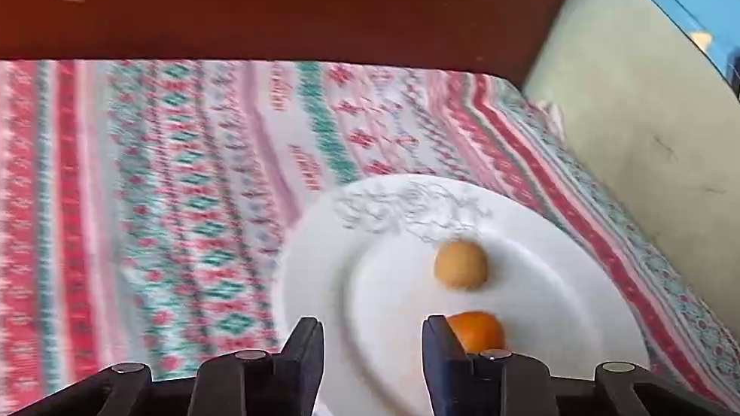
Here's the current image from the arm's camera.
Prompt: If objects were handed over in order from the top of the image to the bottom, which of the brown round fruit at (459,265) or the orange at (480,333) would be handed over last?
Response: the orange

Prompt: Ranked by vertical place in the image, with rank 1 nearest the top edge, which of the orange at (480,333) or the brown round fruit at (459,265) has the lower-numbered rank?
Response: the brown round fruit

